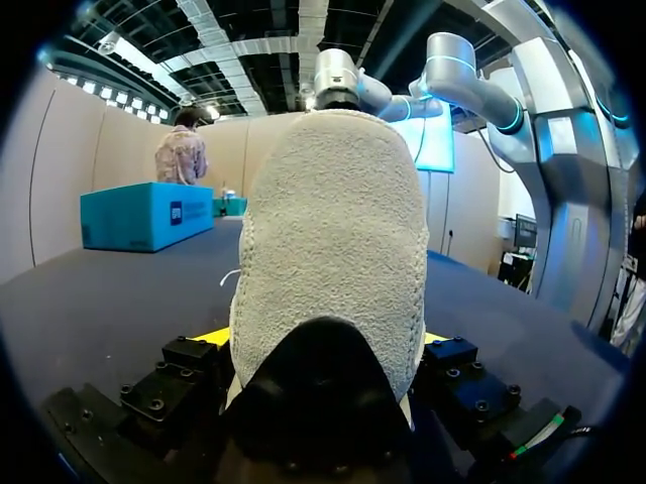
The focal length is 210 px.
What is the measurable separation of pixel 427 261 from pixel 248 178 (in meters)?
2.262

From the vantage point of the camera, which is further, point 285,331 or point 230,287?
point 230,287

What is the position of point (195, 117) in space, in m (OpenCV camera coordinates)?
(-0.891, -0.917, 1.111)

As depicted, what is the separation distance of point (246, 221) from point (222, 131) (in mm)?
2768

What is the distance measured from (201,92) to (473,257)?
6031 millimetres

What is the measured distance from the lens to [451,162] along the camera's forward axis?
50.58 inches

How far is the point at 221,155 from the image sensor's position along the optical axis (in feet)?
7.210

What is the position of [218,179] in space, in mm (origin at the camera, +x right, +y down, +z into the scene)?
(-1226, -799, 2256)

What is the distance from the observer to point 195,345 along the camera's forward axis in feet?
0.218

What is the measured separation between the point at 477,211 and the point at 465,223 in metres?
0.245

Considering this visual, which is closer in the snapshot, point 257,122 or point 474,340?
point 474,340

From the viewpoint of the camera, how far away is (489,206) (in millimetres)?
2036

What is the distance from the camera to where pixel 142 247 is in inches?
12.71

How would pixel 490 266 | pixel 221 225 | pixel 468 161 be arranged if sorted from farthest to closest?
pixel 490 266, pixel 468 161, pixel 221 225

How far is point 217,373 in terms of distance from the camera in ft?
0.207

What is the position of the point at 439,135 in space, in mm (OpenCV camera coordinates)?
(913, -859, 1301)

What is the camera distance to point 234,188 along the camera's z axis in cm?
227.3

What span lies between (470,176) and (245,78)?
4.109 meters

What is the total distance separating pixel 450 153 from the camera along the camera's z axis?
1.278 m

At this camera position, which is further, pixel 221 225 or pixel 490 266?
pixel 490 266

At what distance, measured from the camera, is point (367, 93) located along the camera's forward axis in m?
0.406

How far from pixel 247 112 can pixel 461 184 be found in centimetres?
466.8

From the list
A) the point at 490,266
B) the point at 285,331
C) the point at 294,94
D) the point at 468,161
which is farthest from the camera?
the point at 294,94
